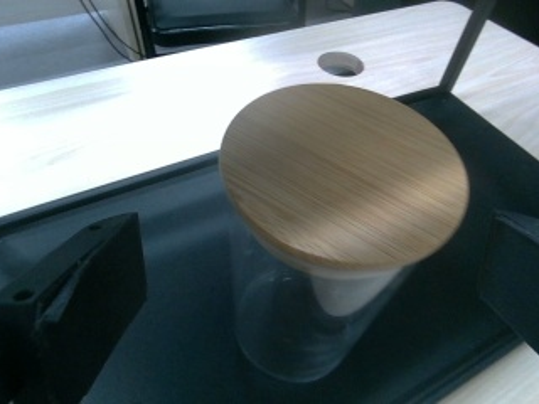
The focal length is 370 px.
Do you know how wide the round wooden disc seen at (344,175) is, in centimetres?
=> ~6.5 cm
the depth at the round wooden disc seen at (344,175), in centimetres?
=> ~9.6 cm
